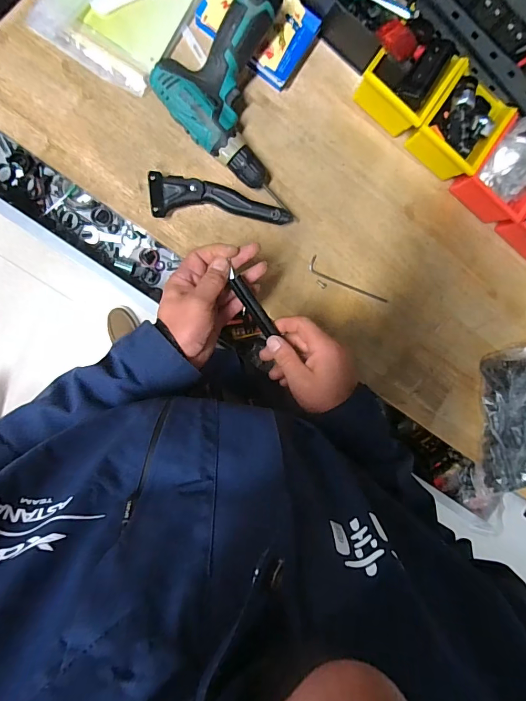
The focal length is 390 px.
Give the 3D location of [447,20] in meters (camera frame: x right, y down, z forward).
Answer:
(0.251, -0.449, 0.514)

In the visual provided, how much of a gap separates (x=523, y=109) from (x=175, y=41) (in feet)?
1.665

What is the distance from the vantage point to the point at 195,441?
0.966ft

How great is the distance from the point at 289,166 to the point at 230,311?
0.258 meters

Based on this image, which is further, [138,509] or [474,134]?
[474,134]

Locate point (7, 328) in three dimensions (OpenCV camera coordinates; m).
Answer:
(-0.855, -0.074, 1.303)

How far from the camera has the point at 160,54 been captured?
19.96 inches

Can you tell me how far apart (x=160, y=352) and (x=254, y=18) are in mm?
424

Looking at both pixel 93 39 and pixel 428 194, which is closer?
pixel 93 39

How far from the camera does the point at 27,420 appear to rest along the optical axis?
0.363m

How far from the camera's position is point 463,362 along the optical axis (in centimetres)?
66.2

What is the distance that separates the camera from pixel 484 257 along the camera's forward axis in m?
0.647

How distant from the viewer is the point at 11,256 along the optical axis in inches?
49.40

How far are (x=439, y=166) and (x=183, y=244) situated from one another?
0.422m

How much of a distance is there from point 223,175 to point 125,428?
0.406m

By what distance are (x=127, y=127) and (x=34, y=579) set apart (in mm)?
528

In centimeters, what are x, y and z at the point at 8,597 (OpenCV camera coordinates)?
(-12.8, 12.4, 19.8)

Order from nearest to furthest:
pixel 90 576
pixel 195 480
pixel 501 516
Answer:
pixel 90 576 < pixel 195 480 < pixel 501 516

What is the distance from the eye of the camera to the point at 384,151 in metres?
0.588

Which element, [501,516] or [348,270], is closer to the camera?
[348,270]

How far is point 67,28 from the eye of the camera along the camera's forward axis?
0.476m

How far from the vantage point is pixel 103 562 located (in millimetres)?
209

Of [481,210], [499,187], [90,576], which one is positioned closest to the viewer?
[90,576]
